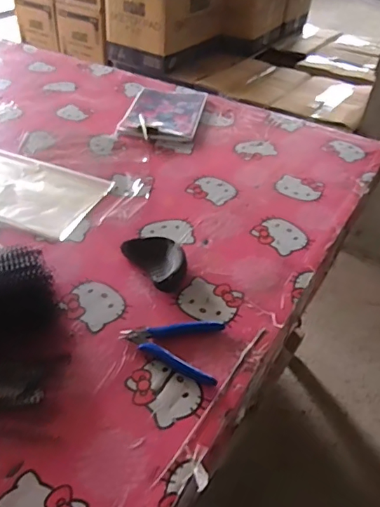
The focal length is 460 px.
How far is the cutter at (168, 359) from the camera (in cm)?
56.3
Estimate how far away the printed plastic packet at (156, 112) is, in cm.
99.5
